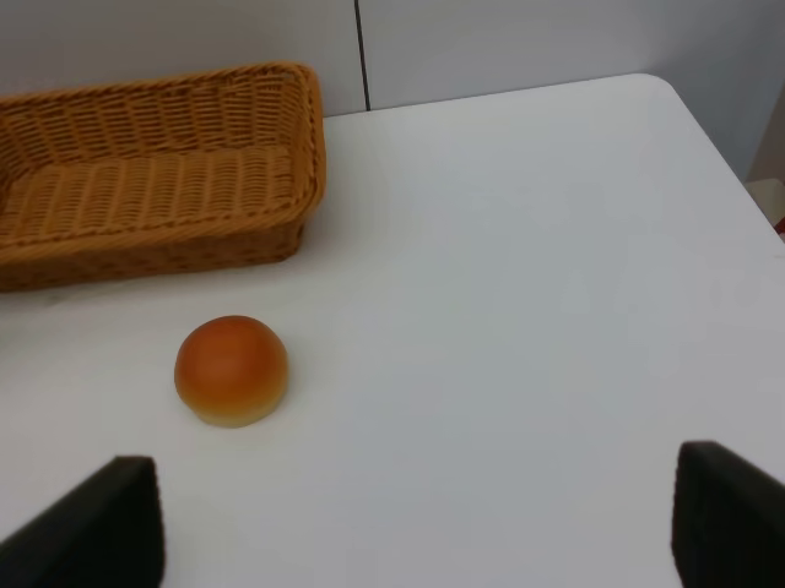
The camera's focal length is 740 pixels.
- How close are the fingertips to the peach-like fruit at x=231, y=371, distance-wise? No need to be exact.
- Distance from the claw tips to the peach-like fruit at x=231, y=371 is estimated at 12 inches.
